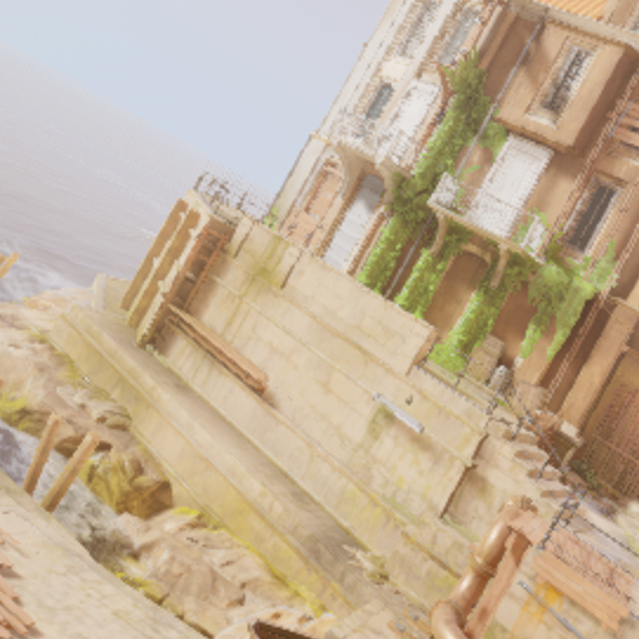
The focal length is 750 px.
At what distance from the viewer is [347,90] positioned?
30.9 metres

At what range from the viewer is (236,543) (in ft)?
66.2

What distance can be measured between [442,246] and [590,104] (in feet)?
22.7

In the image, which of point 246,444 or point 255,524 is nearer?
point 255,524

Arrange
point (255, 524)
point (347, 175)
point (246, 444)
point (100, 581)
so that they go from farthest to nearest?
point (347, 175)
point (246, 444)
point (255, 524)
point (100, 581)

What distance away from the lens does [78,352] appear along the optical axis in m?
25.5

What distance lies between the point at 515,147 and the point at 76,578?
62.2 ft

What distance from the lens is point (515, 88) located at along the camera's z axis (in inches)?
1025

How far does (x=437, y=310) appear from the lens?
27024 millimetres

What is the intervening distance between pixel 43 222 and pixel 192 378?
118ft

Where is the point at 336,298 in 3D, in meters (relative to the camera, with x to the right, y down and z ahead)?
(0.48, -0.82, 23.13)

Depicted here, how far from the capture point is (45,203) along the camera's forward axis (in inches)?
2484

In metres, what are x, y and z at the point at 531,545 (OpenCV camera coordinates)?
(4.16, 4.25, 16.18)

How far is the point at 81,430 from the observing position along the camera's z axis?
22.4 m

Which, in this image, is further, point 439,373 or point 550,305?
point 550,305

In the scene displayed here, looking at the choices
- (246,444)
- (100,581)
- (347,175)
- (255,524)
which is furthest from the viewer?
(347,175)

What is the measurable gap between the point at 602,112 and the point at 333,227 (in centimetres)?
1069

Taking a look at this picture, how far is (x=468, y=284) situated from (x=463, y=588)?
11.7 meters

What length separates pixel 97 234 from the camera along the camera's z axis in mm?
63002

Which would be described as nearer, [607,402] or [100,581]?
[100,581]

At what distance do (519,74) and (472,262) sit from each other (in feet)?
23.2

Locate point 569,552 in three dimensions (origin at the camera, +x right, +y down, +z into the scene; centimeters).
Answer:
(508, 454, 1682)

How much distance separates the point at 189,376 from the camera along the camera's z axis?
994 inches
